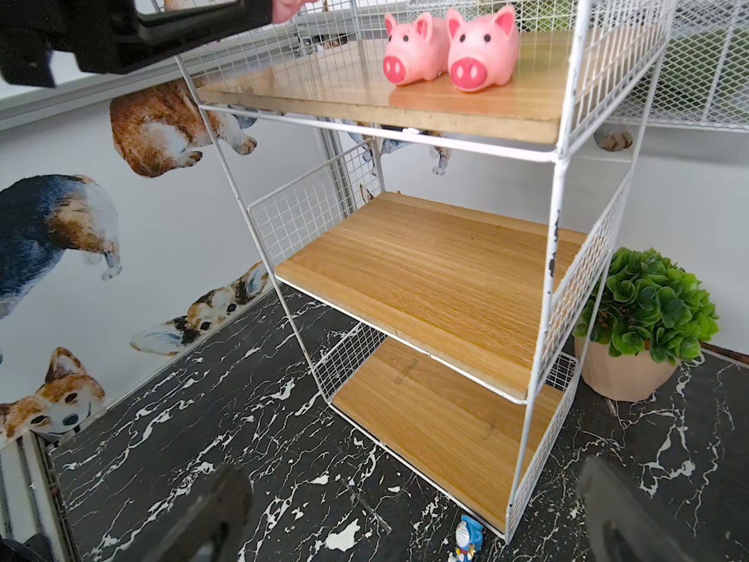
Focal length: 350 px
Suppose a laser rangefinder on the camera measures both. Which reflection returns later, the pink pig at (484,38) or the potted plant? The potted plant
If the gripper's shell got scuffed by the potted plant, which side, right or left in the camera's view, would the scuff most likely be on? Right
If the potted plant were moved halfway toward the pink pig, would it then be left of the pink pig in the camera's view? No
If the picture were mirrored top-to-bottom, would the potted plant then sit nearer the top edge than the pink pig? Yes
